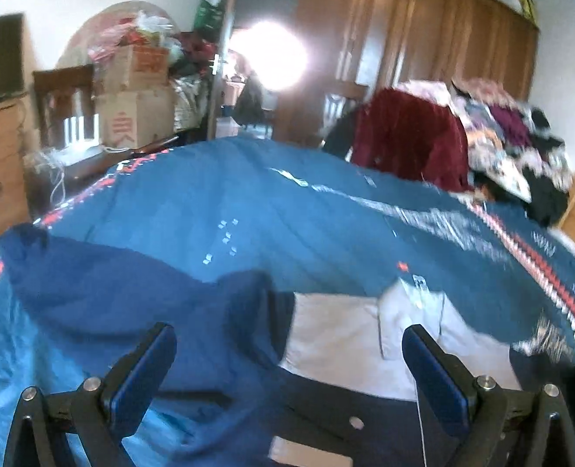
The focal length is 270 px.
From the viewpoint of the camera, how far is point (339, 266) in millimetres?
466

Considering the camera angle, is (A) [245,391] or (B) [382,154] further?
(B) [382,154]

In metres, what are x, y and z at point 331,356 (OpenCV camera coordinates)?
(0.054, 0.150, 0.304)

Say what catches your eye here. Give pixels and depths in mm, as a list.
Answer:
- blue patterned bed cover [285, 202]: 623 mm
- round silver snap button [355, 422]: 228 mm
- dark red garment [411, 137]: 1249 mm
- wooden wardrobe [416, 45]: 1465 mm
- grey collar [393, 325]: 360 mm
- pale reflective strip [311, 461]: 184 mm

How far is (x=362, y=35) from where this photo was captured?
153.0cm

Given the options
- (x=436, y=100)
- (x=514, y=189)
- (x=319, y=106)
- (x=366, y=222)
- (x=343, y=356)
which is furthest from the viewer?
(x=319, y=106)

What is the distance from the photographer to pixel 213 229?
1.504ft

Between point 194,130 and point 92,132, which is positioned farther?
point 194,130

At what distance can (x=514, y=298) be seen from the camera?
0.481m

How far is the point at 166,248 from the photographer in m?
0.390

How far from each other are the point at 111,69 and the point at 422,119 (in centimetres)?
167.3

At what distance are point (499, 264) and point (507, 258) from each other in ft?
0.342

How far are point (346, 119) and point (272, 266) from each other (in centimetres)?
133.8

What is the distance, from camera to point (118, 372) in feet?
0.218

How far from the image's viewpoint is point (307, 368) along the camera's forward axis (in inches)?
11.13

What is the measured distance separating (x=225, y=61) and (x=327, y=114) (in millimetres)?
913

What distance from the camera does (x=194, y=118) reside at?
191.0cm

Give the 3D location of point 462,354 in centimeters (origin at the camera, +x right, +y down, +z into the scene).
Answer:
(27.9, 18.8, 33.0)
